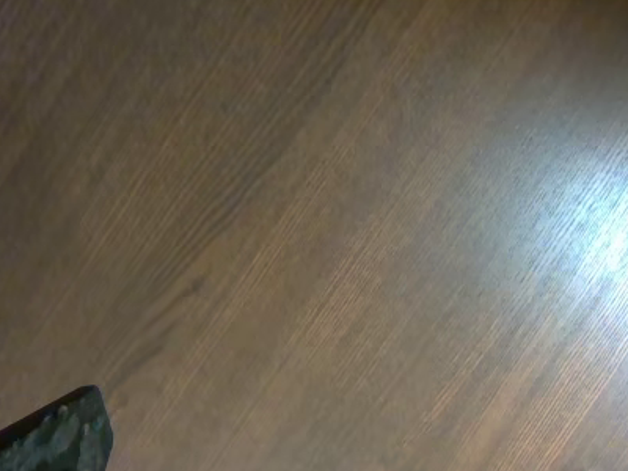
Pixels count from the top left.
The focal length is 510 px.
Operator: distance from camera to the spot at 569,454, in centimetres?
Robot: 36.4 centimetres
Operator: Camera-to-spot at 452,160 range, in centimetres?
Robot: 33.3 centimetres
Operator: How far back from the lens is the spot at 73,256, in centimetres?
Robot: 34.5 centimetres
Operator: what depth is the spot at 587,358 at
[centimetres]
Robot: 35.3 centimetres
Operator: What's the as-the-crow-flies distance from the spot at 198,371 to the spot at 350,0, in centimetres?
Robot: 26.2 centimetres
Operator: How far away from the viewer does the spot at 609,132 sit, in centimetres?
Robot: 32.9 centimetres
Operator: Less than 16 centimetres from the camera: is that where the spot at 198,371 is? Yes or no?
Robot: no
